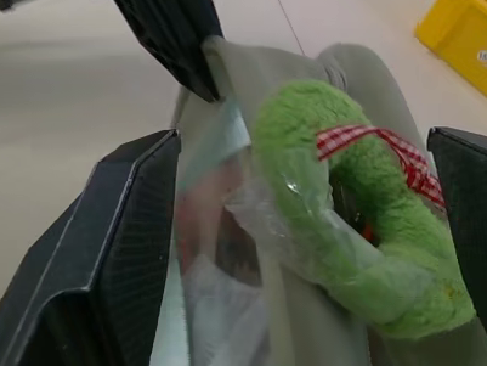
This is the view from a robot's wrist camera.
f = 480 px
### Rotating the image by a full turn, which half holds the green plush keychain, right or left?
right

### Starting from the middle of the photo, should the arm slide right or left to avoid the green plush keychain?
left

